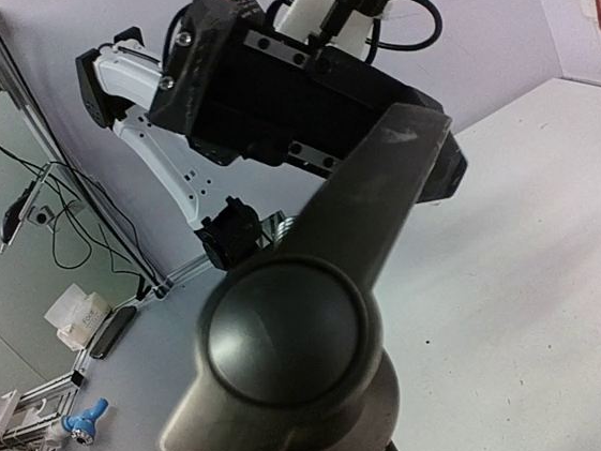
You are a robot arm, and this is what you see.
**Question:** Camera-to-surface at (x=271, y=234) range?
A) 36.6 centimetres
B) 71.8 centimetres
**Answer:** B

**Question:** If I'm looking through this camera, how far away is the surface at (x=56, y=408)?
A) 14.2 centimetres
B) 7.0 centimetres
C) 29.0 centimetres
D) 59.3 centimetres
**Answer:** D

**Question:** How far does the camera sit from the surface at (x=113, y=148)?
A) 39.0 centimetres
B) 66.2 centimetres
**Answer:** B

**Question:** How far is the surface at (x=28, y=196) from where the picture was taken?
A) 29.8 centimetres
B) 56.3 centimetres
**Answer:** B

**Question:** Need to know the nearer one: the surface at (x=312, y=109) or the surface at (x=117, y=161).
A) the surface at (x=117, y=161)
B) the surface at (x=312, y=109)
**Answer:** B

